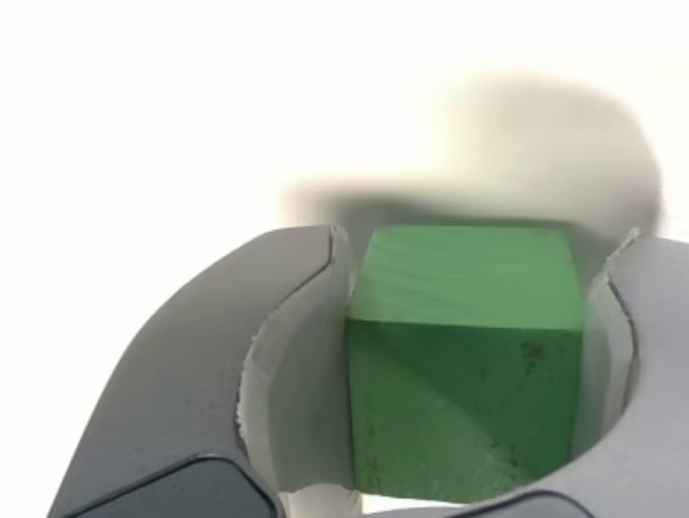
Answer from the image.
Q1. Quick sanity check: the cube @ (460, 360) more than 3 inches out from the camera? Yes or no?
A1. Yes

Q2. Quick one: depth of the spot at pixel (604, 89)?
A2. The estimated depth of the spot at pixel (604, 89) from the camera is 5 inches.

Q3. In terms of distance to the camera, which is greater: the spot at pixel (616, 109) or the spot at pixel (543, 339)?
A3. Of the pair the spot at pixel (616, 109) and the spot at pixel (543, 339), the one farther out is the spot at pixel (616, 109).

Q4. What is the distance between the spot at pixel (47, 444) and the cube @ (460, 360), measured point to point?
A4. The 3D distance between the spot at pixel (47, 444) and the cube @ (460, 360) comes to 7 inches.

Q5. Which object lies further away from the lens, the spot at pixel (47, 444) or the spot at pixel (259, 182)?
A5. Looking at the spot at pixel (47, 444) and the spot at pixel (259, 182), the one further back is the spot at pixel (47, 444).

Q6. When you look at this photo, can you tell me which of the two, the spot at pixel (125, 178) or the spot at pixel (465, 79), is positioned farther away from the camera that took it?
A6. Ranking the spot at pixel (125, 178) and the spot at pixel (465, 79) by depth, the farther comes out as the spot at pixel (125, 178).

Q7. Say how far the spot at pixel (543, 339) is from the spot at pixel (604, 89).
A7. From the spot at pixel (543, 339) to the spot at pixel (604, 89) it is 2 inches.

